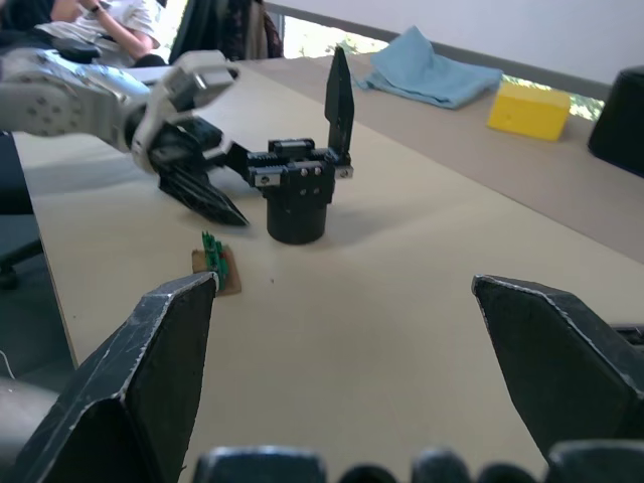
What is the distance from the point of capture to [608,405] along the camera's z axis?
0.201 ft

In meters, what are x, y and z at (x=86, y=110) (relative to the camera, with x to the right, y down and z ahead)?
(-0.196, -0.110, 0.326)

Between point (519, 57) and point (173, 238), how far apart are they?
0.744m

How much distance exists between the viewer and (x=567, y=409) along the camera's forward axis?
0.230 ft

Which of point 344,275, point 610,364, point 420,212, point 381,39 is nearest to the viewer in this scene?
point 610,364

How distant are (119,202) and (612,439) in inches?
13.97

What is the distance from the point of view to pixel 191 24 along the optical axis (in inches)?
41.51

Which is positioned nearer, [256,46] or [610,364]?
[610,364]

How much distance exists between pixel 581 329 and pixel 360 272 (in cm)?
21.6

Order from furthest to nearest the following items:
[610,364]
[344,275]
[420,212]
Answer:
[420,212] > [344,275] > [610,364]

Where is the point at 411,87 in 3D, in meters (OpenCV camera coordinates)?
(0.148, -0.252, 0.639)

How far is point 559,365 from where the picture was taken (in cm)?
7.1

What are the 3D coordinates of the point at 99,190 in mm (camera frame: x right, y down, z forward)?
(-197, -45, 347)

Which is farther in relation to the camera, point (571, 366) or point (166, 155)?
point (166, 155)

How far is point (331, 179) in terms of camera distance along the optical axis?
0.287 meters

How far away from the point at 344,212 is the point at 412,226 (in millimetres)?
59

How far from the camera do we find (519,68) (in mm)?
743

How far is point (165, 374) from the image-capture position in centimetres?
6.8

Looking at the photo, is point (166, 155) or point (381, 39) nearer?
point (166, 155)

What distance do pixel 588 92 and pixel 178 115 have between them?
692 mm

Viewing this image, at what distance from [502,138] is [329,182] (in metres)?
0.336

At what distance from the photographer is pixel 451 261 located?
0.298m

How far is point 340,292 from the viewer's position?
0.266m
